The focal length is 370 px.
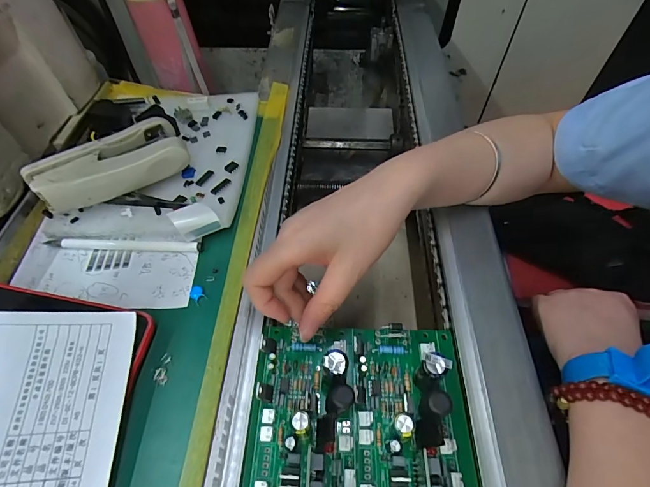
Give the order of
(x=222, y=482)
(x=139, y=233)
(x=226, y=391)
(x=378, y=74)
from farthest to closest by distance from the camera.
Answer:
(x=378, y=74) > (x=139, y=233) > (x=226, y=391) > (x=222, y=482)

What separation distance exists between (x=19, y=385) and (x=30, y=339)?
0.087 feet

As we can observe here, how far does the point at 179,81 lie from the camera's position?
469mm

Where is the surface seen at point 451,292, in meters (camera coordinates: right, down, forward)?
(0.098, 0.038, 0.283)

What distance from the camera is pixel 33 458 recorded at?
197 mm

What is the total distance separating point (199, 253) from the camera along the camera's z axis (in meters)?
0.290

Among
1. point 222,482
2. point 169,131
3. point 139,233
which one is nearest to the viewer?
point 222,482

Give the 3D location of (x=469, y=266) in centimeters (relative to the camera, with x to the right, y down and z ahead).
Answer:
(11.4, 1.8, 28.8)

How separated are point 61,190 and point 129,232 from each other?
5.5 cm

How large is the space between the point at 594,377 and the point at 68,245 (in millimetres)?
387

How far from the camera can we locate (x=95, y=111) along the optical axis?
13.88 inches

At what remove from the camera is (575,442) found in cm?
20.6

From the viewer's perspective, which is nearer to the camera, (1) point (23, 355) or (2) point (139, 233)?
(1) point (23, 355)

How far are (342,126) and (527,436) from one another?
47.8 cm

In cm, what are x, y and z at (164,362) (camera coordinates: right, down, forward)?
(-10.6, 7.8, 24.2)

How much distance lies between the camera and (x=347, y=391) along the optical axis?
220 mm

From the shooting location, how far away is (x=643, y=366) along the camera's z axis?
0.692 feet

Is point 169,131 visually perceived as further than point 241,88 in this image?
No

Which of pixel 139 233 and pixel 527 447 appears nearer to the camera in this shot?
pixel 527 447

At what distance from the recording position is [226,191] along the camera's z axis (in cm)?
30.9

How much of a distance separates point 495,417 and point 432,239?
14.5 cm

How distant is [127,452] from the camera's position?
209 millimetres

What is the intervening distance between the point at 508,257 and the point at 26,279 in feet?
2.041
